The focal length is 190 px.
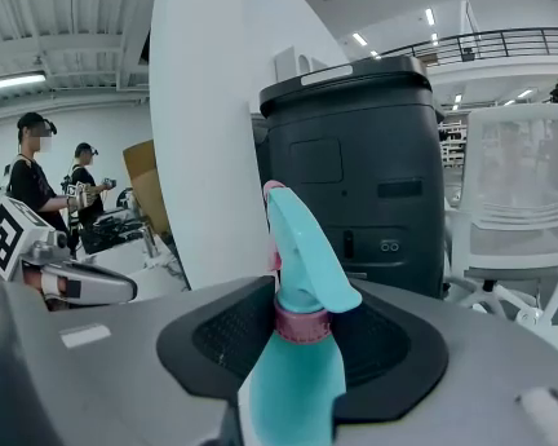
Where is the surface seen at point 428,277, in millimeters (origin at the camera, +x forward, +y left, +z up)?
(483, -431, -181)

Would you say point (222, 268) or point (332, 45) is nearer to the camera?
point (222, 268)

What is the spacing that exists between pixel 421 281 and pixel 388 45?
6.636 metres

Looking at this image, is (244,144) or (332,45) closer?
(244,144)

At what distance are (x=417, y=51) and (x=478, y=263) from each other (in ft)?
19.938

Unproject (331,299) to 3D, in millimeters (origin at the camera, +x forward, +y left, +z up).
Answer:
(71, -19, -29)

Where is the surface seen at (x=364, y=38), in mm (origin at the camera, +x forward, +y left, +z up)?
(3765, -2418, 5380)

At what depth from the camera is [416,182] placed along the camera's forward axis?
0.406 m

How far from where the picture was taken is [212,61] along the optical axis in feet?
1.330

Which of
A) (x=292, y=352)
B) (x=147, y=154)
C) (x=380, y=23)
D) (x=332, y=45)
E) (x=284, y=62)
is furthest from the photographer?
(x=380, y=23)

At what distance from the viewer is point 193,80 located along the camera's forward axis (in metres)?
0.392

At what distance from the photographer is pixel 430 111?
13.81 inches

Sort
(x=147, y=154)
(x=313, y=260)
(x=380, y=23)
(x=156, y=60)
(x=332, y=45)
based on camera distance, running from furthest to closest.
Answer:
1. (x=380, y=23)
2. (x=332, y=45)
3. (x=147, y=154)
4. (x=156, y=60)
5. (x=313, y=260)

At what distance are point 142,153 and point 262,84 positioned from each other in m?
1.208

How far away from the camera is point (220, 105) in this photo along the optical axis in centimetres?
45.7

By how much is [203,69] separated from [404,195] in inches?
24.45

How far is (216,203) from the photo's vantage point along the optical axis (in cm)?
51.9

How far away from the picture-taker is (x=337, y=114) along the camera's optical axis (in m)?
0.433

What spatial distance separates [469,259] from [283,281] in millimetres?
681

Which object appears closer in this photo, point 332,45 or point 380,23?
point 332,45

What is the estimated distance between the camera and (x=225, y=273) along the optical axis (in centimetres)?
57.5

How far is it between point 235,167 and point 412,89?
51.5 centimetres

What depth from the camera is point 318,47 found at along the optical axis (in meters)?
1.905
